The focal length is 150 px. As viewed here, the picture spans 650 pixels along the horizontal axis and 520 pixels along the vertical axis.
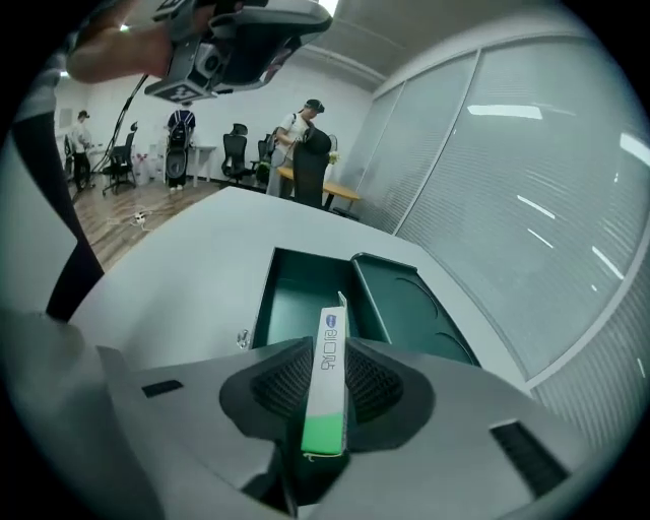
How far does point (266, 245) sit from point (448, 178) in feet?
3.55

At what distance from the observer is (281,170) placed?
5.191 feet

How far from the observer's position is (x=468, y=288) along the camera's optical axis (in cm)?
55.5

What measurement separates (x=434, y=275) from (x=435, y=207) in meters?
0.52

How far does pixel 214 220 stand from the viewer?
1.107ft

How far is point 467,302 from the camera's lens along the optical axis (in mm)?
493

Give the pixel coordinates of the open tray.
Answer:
(305, 300)

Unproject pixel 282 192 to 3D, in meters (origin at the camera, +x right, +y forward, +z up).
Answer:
(-0.625, 2.059, 0.991)

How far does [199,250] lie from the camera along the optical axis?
0.801 ft

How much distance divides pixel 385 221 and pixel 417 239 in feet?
1.49

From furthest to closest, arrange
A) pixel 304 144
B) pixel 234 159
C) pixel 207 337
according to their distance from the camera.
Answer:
pixel 234 159
pixel 304 144
pixel 207 337

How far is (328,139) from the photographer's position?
1.04 meters

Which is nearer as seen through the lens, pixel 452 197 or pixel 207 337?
pixel 207 337

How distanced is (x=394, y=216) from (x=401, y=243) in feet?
1.86

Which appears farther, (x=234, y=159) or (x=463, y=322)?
(x=234, y=159)

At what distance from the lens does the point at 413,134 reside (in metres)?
1.05

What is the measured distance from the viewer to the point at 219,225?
32.8cm

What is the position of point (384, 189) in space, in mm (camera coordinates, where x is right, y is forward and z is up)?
(589, 1421, 729)
